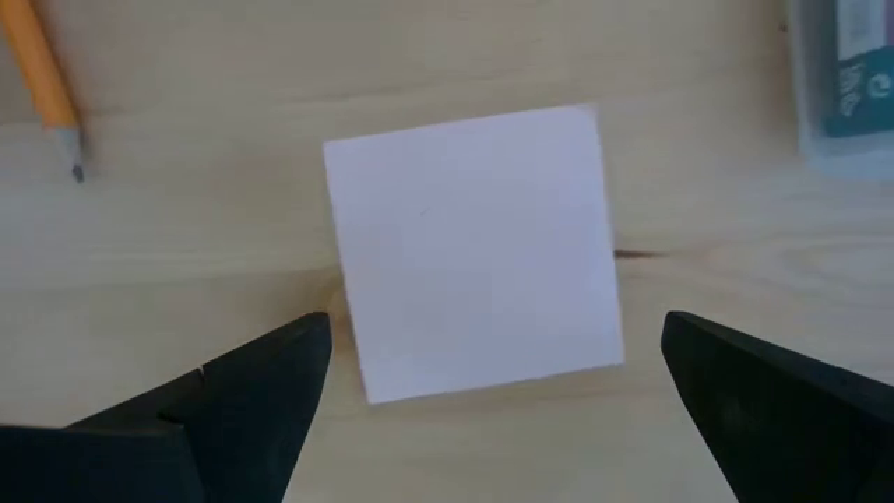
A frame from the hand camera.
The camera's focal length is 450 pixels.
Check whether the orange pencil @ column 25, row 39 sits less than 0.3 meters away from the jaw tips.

Yes.

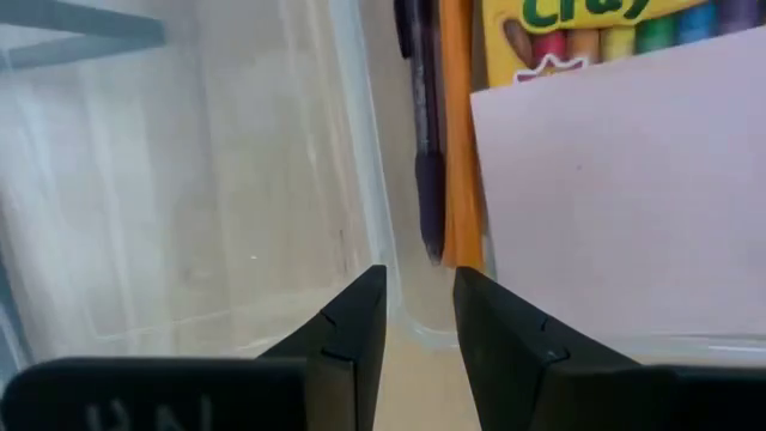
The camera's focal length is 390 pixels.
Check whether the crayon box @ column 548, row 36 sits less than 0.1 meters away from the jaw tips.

Yes.

